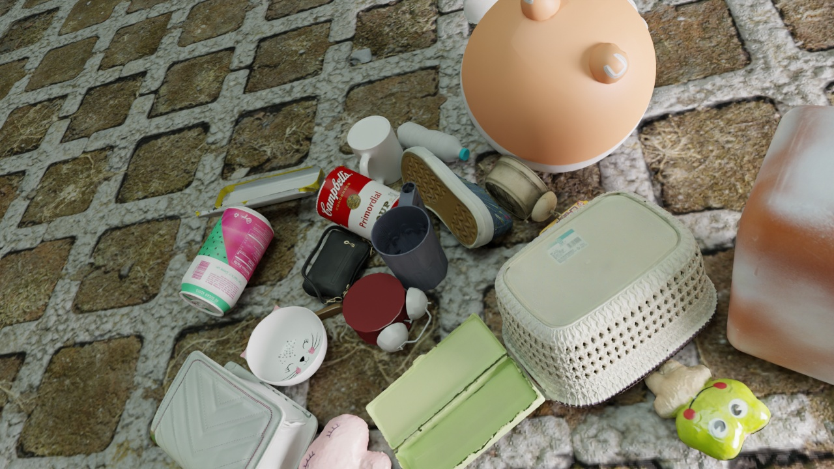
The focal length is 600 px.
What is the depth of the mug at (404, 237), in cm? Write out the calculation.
Opposite edges: (402, 185), (443, 279)
Real span across the line of sight ≈ 14.6 cm
Span in the image = sqrt((443 - 402)^2 + (279 - 185)^2) = 103 px
Distance = focal length * real span / span in the image = 600 * 14.6 / 103 = 85.0 cm
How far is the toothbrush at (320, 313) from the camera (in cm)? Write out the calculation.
Opposite edges: (240, 354), (341, 309)
Real span across the line of sight ≈ 16.3 cm
Span in the image = sqrt((341 - 240)^2 + (354 - 309)^2) = 111 px
Distance = focal length * real span / span in the image = 600 * 16.3 / 111 = 88.1 cm
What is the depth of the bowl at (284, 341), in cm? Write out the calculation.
Opposite edges: (241, 354), (325, 354)
Real span across the line of sight ≈ 11.8 cm
Span in the image = 325 - 241 = 84 px
Distance = focal length * real span / span in the image = 600 * 11.8 / 84 = 84.3 cm
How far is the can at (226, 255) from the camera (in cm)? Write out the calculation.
Opposite edges: (256, 211), (197, 308)
Real span across the line of sight ≈ 18.1 cm
Span in the image = sqrt((256 - 197)^2 + (308 - 211)^2) = 114 px
Distance = focal length * real span / span in the image = 600 * 18.1 / 114 = 95.3 cm
